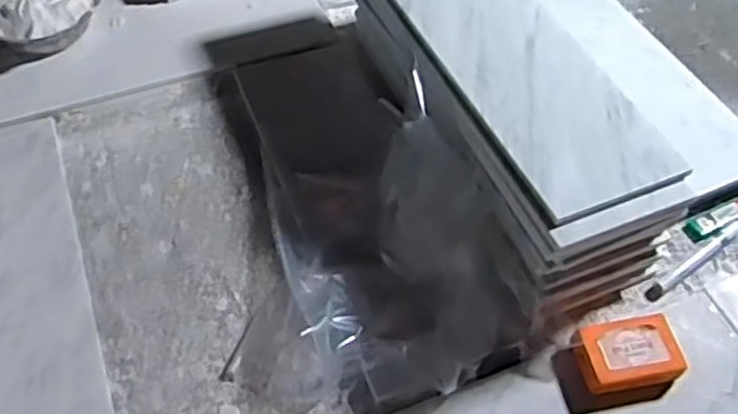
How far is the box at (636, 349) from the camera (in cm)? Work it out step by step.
Endpoints: (576, 360), (678, 341)
Actual size ≈ 9.9 cm
Size in pixels = √((678 − 576)² + (360 − 341)²) = 104 px
Focal length ≈ 760 px
Distance = focal length × actual size / size in pixels = 760 × 9.9 / 104 = 72.3 cm
